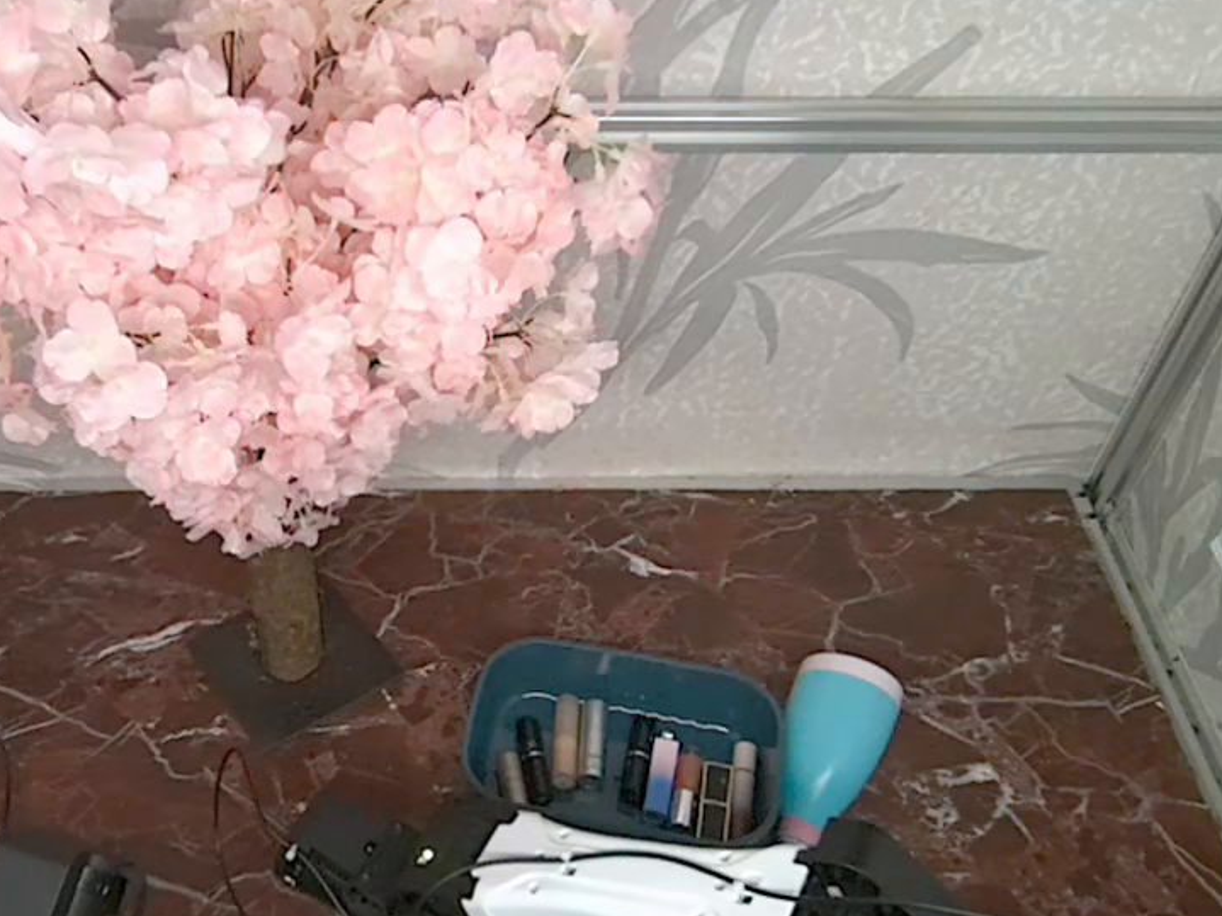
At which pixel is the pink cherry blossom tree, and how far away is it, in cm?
(361, 187), 67.5 cm
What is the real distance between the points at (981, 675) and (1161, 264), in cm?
38.8
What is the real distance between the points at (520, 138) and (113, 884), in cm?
42.8
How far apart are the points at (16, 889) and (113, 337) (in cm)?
25.6
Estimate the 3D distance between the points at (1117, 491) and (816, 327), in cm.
37.3
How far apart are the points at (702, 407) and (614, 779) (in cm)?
40.2
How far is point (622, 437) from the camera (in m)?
1.23
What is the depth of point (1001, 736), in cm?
105.6
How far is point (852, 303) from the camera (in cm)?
112.5
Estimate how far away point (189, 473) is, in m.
0.69
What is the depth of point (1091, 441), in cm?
123.3
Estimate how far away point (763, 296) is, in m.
1.12
